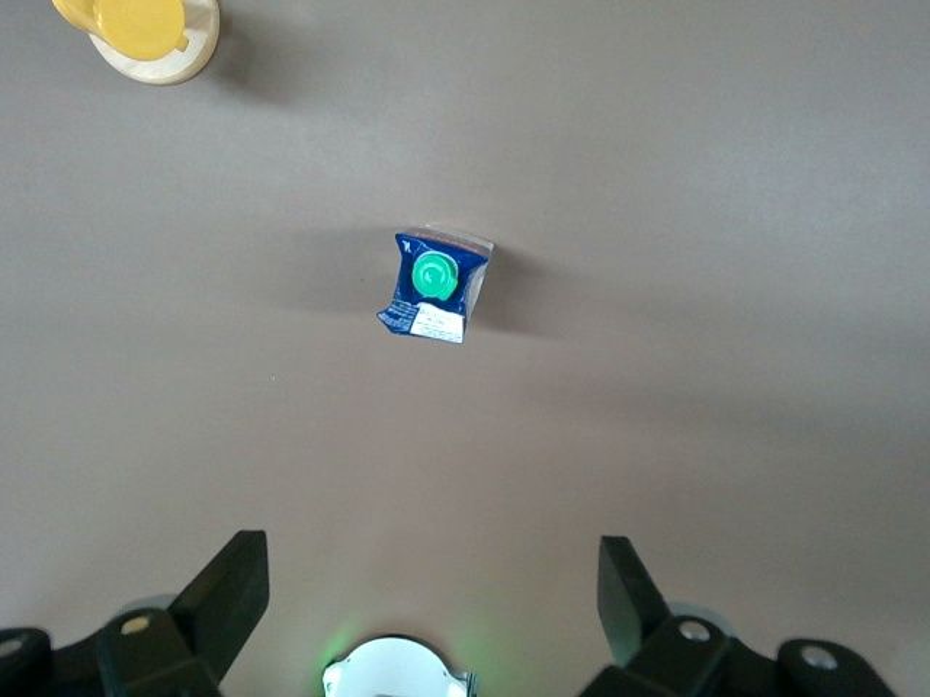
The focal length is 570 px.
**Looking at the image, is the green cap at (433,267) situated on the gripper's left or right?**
That's left.

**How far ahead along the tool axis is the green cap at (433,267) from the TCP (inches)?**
Close to 9.9 inches.

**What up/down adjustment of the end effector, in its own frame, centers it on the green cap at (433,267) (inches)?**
4.1 inches up in the wrist view.

